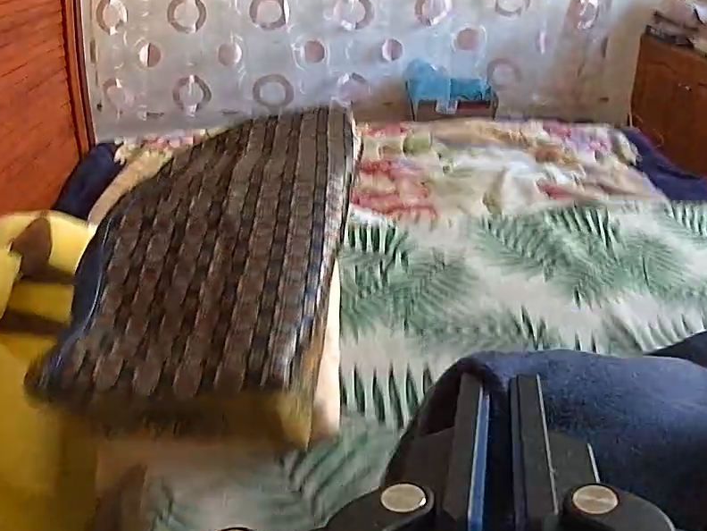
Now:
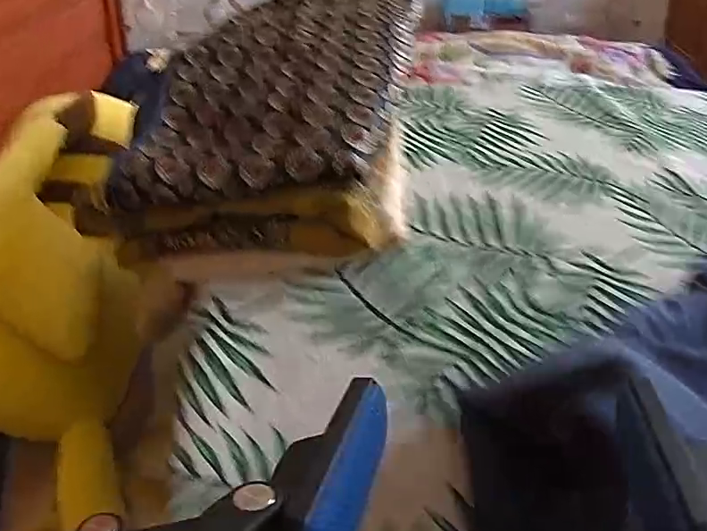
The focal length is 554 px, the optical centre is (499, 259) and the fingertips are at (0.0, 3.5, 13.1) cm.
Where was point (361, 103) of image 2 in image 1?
[287, 302]
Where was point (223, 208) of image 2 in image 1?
[158, 407]
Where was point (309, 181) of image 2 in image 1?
[234, 393]
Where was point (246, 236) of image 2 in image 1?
[184, 429]
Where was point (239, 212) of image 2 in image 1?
[174, 410]
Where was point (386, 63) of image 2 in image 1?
[318, 241]
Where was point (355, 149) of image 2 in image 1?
[277, 361]
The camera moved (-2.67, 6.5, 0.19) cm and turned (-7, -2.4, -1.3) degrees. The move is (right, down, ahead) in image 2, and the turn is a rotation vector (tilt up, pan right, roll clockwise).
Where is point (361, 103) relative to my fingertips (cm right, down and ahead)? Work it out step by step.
In image 1: (287, 302)
Lens distortion: too large to triangulate
Estimated depth: about 27.6 cm
Right of the camera: about -7.3 cm
Down from the camera: about -8.2 cm
From the fingertips = (right, down, depth) - fingertips = (-7.3, -8.2, 27.6) - (0.0, 3.5, 13.1) = (-7.3, -11.7, 14.5) cm
Would the fingertips close on that exact spot? no
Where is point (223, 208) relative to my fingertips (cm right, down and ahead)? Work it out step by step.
In image 1: (158, 407)
Lens distortion: too large to triangulate
Estimated depth: about 24.1 cm
Right of the camera: about -13.2 cm
Down from the camera: about -2.4 cm
From the fingertips = (right, down, depth) - fingertips = (-13.2, -2.4, 24.1) - (0.0, 3.5, 13.1) = (-13.2, -5.9, 11.0) cm
Would the fingertips close on that exact spot? no
